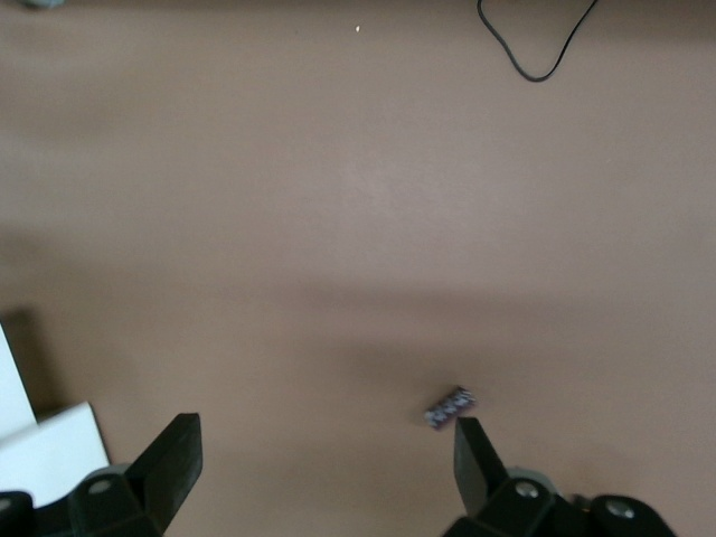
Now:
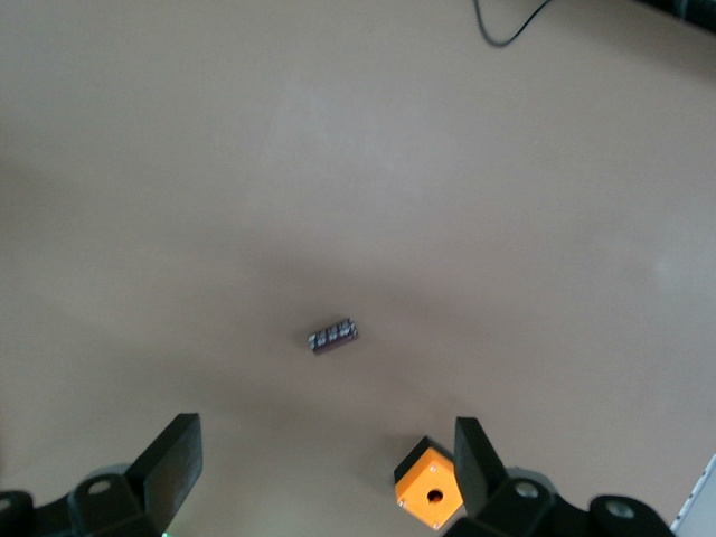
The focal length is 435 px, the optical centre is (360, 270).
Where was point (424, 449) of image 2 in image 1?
hidden
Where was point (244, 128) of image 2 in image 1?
[314, 227]
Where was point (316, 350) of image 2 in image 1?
[436, 426]
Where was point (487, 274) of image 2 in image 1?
[595, 307]
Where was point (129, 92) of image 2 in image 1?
[206, 224]
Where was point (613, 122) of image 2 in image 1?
[689, 115]
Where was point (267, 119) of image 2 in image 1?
[334, 213]
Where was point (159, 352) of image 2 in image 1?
[283, 460]
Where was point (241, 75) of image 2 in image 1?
[300, 181]
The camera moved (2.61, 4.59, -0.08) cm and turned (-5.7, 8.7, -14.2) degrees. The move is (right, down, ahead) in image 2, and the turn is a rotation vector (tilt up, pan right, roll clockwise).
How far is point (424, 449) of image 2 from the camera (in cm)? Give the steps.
Same point in image 1: hidden, so can't triangulate
Depth by eye ~ 60.6 cm
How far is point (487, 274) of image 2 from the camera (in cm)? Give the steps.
Same point in image 1: (595, 307)
Lens distortion: small
With the camera's turn undone = (595, 307) rotated by (5.7, -8.7, 14.2) degrees = (505, 308)
Parallax in y = 308 - 274 = 34 px
Pixels from centre = 308 - 270 = 38 px
Depth = (focal length * move down - pixels from centre * move ahead) / parallax = (435 * 4.59 - 38 * (-0.08)) / 34 = (1996.65 - (-3.04)) / 34 = 1999.69 / 34 = 58.8 cm
